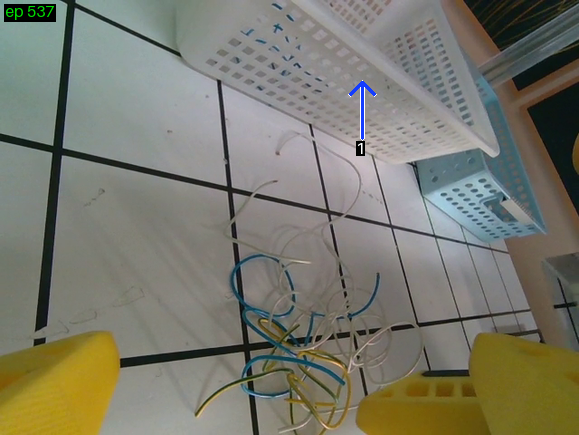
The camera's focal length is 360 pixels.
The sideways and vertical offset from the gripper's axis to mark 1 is 49 mm to the right and 47 mm up.
